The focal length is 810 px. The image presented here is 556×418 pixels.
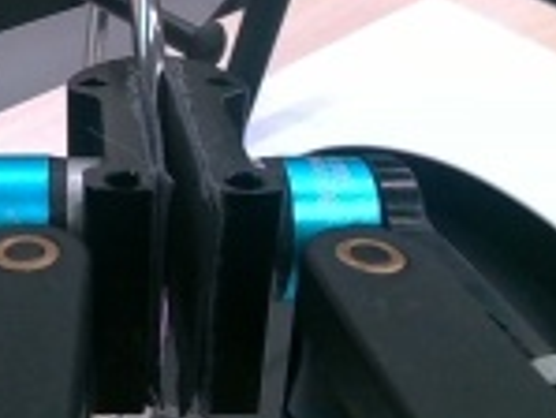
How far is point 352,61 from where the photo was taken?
1.668ft

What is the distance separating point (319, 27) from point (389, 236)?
0.47m

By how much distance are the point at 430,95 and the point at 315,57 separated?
0.226ft

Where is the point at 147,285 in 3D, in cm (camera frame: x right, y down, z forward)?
(-1.4, 0.8, 8.6)

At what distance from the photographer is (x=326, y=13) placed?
1.807 ft

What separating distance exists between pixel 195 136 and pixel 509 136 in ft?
1.38

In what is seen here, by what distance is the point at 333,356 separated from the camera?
0.243ft

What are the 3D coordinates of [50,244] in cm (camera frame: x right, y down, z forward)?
(-2.1, 0.3, 7.3)

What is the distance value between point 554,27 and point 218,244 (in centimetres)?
60.1

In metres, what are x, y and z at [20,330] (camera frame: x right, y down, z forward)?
(-0.020, 0.010, 0.062)

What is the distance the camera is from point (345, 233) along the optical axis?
0.08 meters

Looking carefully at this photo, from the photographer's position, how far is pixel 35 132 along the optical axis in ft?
1.31

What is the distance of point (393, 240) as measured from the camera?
0.08m

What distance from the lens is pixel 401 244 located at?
0.269ft

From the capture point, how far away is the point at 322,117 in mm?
457

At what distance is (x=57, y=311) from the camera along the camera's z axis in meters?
0.07
